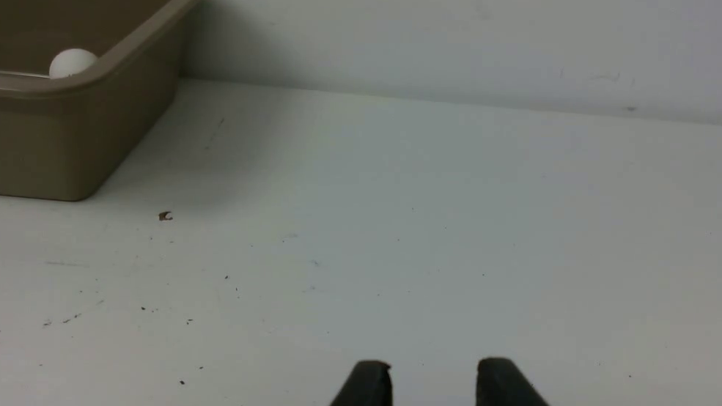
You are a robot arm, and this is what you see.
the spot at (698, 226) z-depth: 43.4 cm
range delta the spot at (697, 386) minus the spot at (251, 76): -28.6 cm
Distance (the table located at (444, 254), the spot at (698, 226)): 18.2 cm
